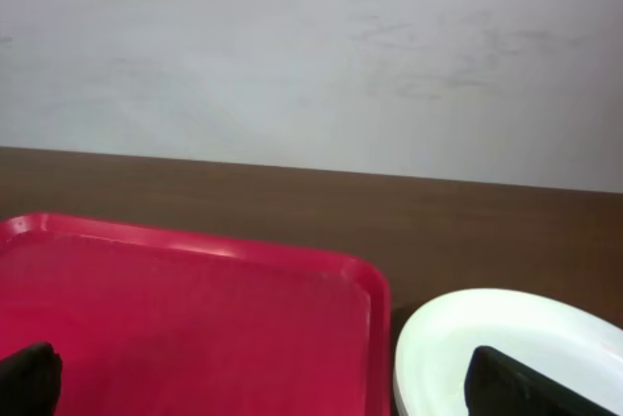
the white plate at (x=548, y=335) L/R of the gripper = right
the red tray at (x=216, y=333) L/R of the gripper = left
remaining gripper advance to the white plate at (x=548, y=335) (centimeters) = 18
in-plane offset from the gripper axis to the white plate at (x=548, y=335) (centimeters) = 21 right, 14 down
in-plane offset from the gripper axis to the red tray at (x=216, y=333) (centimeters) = 4 left, 16 down
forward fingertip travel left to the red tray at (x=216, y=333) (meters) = 0.19
